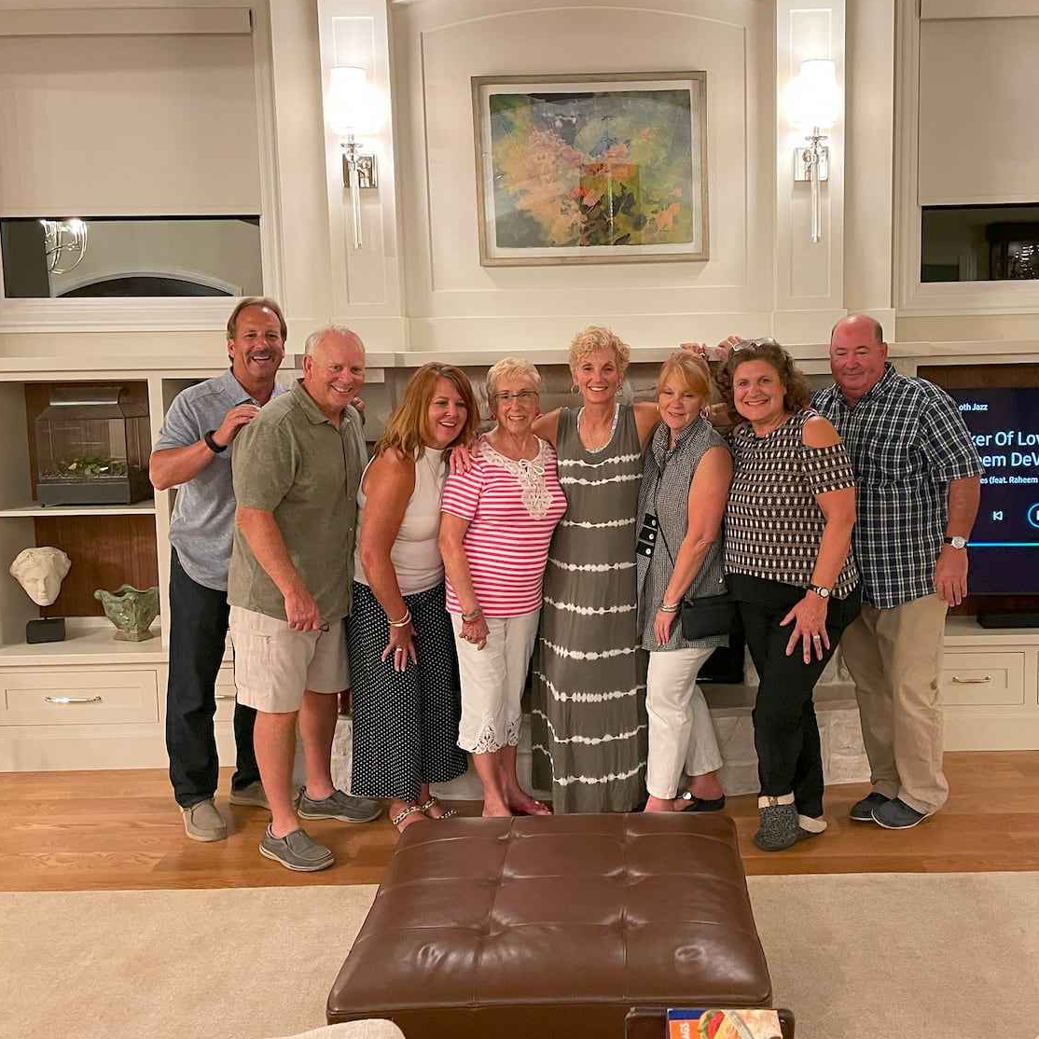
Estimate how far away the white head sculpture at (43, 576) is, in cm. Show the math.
Endpoints: (9, 568), (70, 568)
Actual span: about 22.9 cm
Span in the image = 70 - 9 = 61 px
Focal length: about 1050 px
Depth = focal length * actual span / span in the image = 1050 * 22.9 / 61 = 394.2 cm
